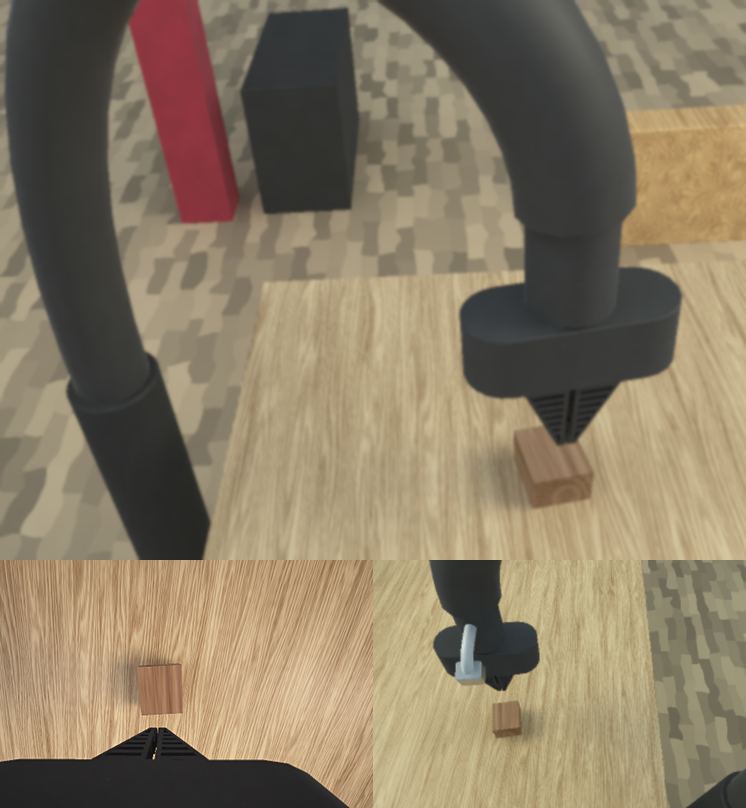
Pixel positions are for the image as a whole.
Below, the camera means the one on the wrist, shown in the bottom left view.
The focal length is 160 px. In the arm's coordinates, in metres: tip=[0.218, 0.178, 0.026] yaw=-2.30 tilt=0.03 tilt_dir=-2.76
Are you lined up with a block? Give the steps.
Block: at (160, 689)
Spot straight below the gripper: (160, 706)
Gap right in the image ~ 0.002 m
Gap up in the image ~ 0.030 m
Image right, in the arm's axes = (cos(yaw), sin(yaw)) = (cos(-2.30), sin(-2.30)) = (-0.666, -0.746)
Image up, in the arm's axes = (-sin(yaw), cos(yaw)) = (0.746, -0.666)
Move = gap right * image right + gap up * image up = 0.002 * (-0.666, -0.746) + 0.030 * (0.746, -0.666) = (0.021, -0.021) m
New position = tip + move = (0.218, 0.178) + (0.021, -0.021) = (0.239, 0.157) m
Distance to move = sqrt(0.021**2 + (-0.021)**2) = 0.030 m
Lined up (within 0.02 m)? 0.030 >= 0.02, so no
